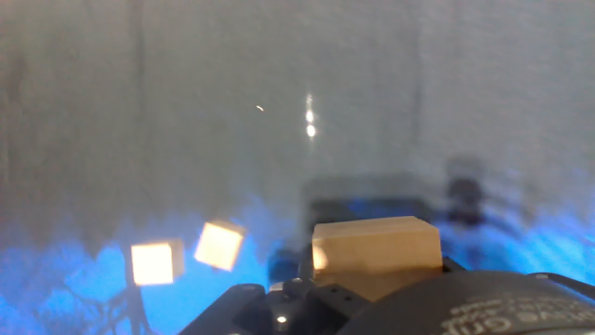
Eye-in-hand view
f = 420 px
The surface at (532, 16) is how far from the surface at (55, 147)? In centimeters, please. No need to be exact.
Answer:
about 41 cm
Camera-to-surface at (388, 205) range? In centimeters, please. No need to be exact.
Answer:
about 35 cm
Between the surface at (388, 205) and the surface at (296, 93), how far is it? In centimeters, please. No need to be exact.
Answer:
about 12 cm
